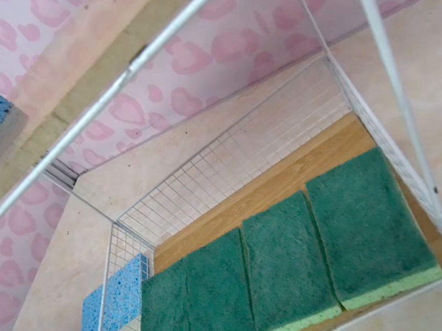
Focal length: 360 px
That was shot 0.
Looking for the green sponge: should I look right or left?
right
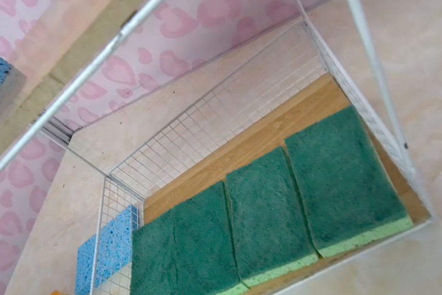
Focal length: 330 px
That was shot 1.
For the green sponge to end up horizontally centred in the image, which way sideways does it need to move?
left
